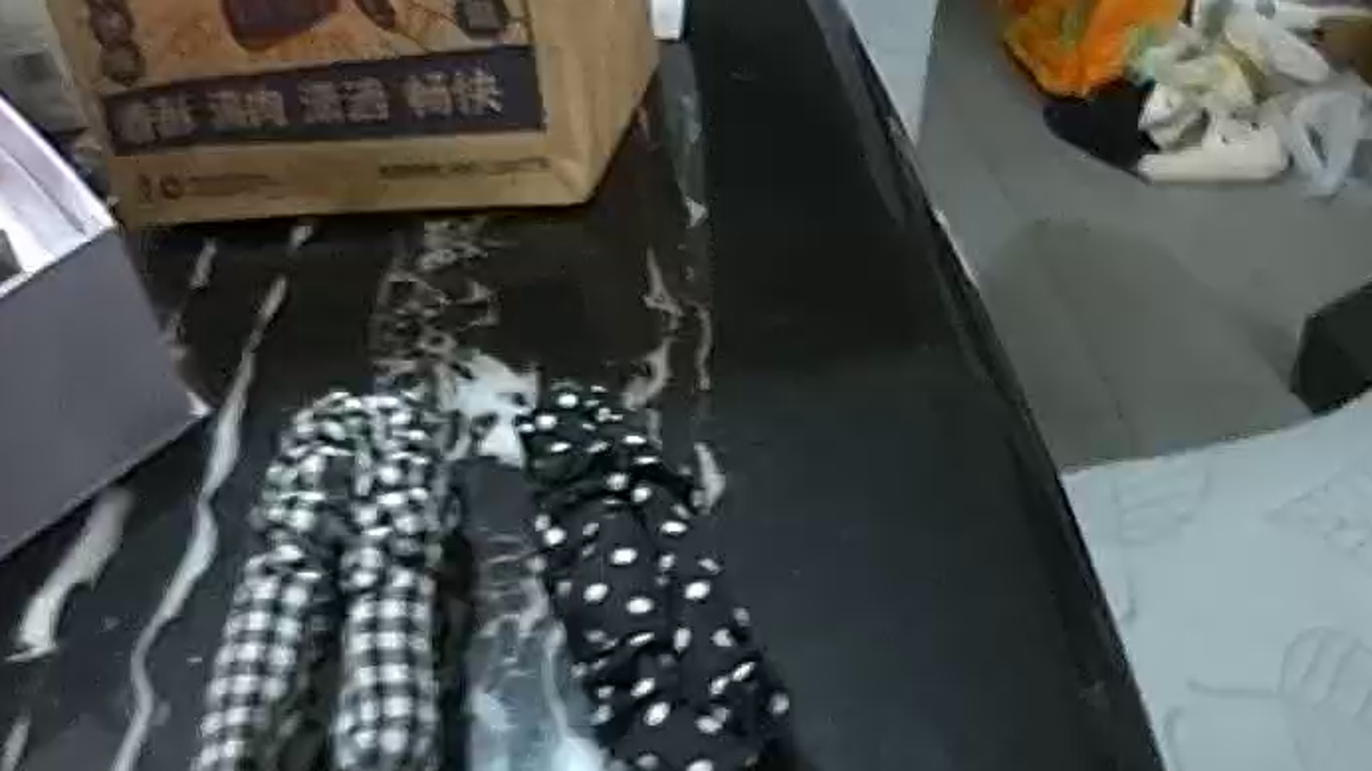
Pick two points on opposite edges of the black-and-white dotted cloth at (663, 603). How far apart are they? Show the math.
True size ≈ 2.8 cm
Edge pixels: (568, 647), (725, 576)
Size in pixels = sqrt((725 - 568)^2 + (647 - 576)^2) = 172 px
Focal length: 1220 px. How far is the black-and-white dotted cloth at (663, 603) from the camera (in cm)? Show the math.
Distance from the camera = focal length * true size / size in pixels = 1220 * 2.8 / 172 = 19.9 cm
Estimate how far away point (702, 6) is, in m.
0.42
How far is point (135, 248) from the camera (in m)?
0.34
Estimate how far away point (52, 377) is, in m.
0.24
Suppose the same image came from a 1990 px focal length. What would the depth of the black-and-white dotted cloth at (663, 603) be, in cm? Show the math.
Distance from the camera = focal length * true size / size in pixels = 1990 * 2.8 / 172 = 32.4 cm
